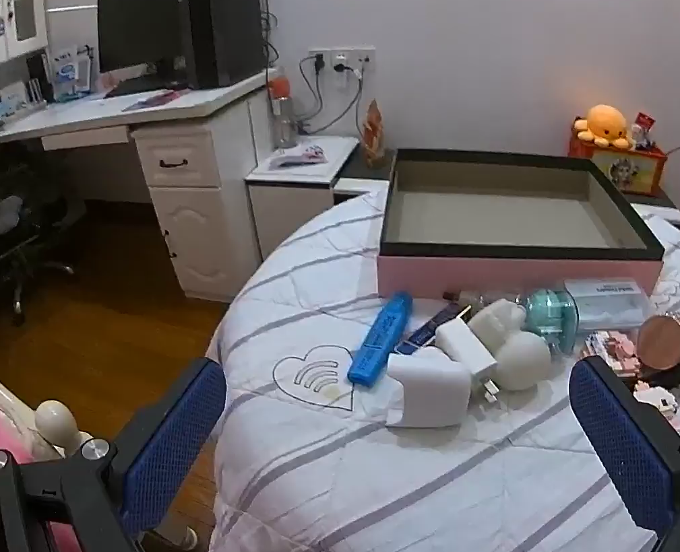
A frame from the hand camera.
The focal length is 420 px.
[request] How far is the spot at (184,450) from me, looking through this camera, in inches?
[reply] 3.5 inches
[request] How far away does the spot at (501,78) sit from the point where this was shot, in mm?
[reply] 1247 millimetres
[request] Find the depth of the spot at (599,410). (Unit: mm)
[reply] 84 millimetres
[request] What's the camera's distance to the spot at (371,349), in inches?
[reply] 12.5 inches
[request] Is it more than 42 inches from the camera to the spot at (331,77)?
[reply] Yes
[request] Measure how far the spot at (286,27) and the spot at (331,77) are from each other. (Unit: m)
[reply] 0.268 metres
